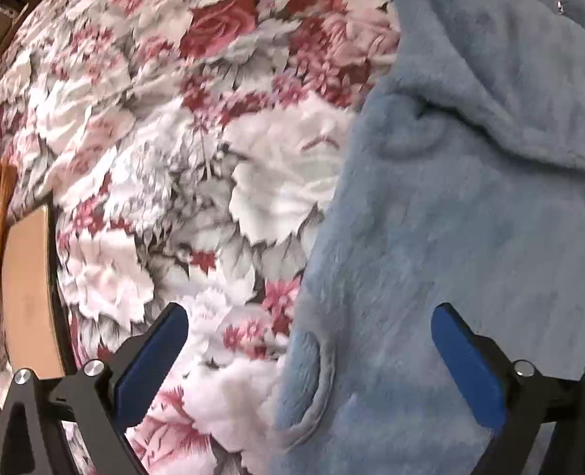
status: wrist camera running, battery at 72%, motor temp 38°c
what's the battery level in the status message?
72%
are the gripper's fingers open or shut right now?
open, nothing between them
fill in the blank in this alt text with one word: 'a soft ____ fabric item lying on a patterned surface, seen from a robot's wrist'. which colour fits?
blue
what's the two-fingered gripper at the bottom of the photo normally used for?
grabbing and holding things
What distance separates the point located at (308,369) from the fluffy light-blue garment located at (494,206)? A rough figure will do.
5 in
